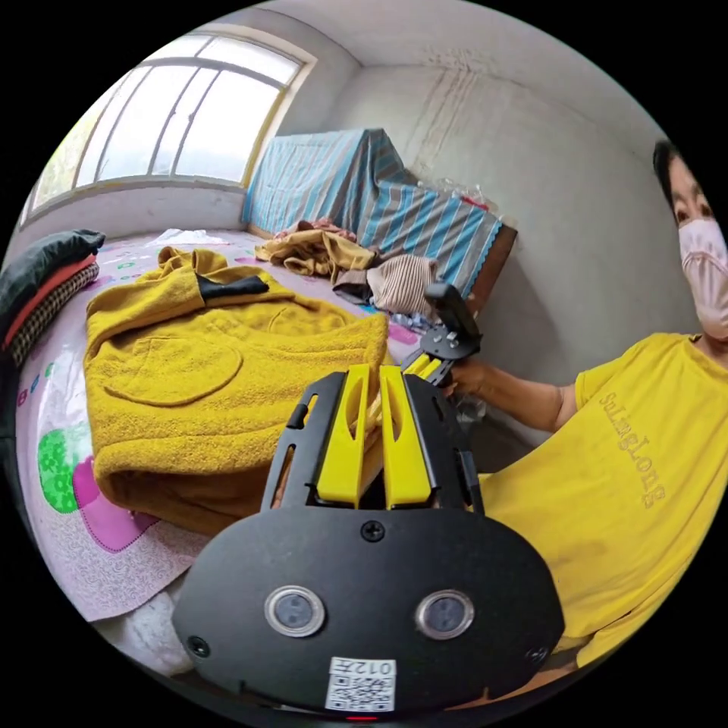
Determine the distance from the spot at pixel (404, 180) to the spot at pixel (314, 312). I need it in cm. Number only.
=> 134.5
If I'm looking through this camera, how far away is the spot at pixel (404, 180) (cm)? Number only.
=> 113.2
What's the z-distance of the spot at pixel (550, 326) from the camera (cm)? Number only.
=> 136.0
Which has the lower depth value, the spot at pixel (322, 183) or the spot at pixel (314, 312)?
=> spot at pixel (314, 312)
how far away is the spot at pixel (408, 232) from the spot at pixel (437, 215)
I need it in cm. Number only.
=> 20.9
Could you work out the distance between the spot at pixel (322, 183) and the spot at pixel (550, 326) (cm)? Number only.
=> 207.3
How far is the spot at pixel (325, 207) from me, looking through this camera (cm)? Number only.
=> 121.3
